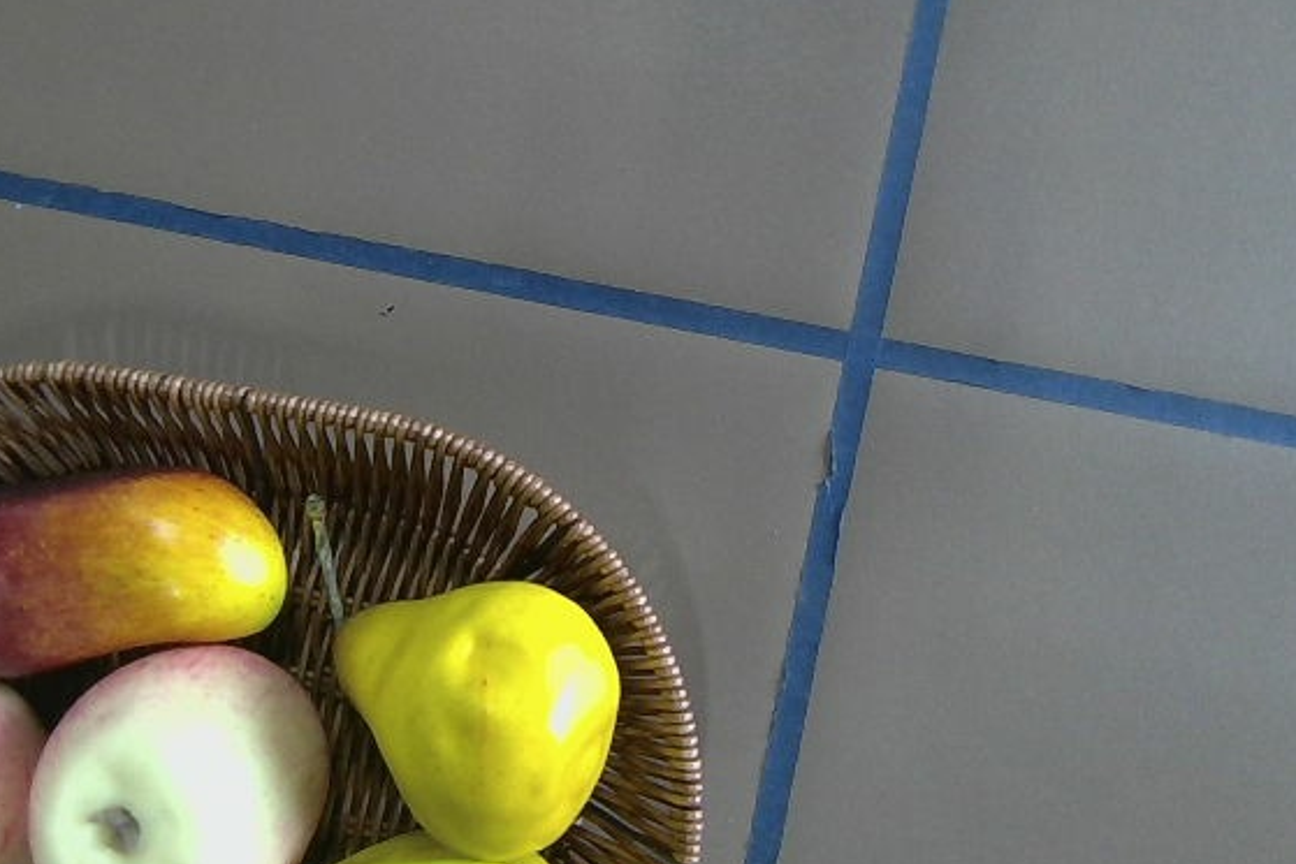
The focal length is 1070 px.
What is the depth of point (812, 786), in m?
0.35
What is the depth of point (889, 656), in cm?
34.8
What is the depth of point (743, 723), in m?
0.35
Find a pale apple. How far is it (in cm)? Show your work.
Pixel: (179, 781)
Edges: (33, 788), (325, 788)
Span in pixels = 325 - 33 = 292 px
Physical span ≈ 7.7 cm
Distance from the camera = focal length · physical span / span in pixels = 1070 · 7.7 / 292 = 28.2 cm
